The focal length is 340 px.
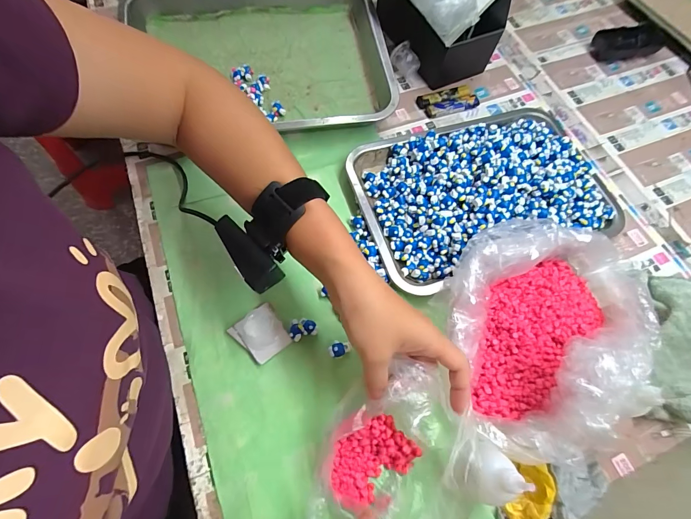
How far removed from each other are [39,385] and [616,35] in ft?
2.630

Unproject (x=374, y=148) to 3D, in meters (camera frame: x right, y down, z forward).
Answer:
(0.038, -0.145, 0.447)

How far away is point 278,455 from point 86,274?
0.752ft

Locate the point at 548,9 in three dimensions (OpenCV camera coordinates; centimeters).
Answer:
(35.9, -44.2, 60.5)

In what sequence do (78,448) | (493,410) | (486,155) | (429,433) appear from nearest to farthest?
1. (78,448)
2. (429,433)
3. (493,410)
4. (486,155)

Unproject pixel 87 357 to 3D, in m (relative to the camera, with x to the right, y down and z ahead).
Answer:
(-0.126, 0.048, 0.167)

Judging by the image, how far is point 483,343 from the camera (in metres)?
0.347

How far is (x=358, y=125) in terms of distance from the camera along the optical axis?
47.6cm

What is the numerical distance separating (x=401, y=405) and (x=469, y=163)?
0.943 feet

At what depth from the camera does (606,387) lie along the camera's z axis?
0.264 metres

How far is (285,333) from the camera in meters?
0.345

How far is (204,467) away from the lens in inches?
11.94

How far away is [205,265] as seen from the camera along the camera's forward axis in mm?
382

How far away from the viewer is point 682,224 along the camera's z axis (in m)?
0.440

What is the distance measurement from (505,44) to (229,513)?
0.730m

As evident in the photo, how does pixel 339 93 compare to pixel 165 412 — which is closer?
pixel 165 412

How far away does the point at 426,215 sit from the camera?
39.7cm

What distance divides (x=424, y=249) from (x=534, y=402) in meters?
0.184

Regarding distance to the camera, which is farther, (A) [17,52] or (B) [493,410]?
(B) [493,410]

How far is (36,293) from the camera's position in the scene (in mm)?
152

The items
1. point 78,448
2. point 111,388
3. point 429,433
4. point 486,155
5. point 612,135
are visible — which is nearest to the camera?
point 78,448

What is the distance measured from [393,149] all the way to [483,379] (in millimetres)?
292

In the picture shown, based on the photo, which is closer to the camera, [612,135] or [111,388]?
[111,388]
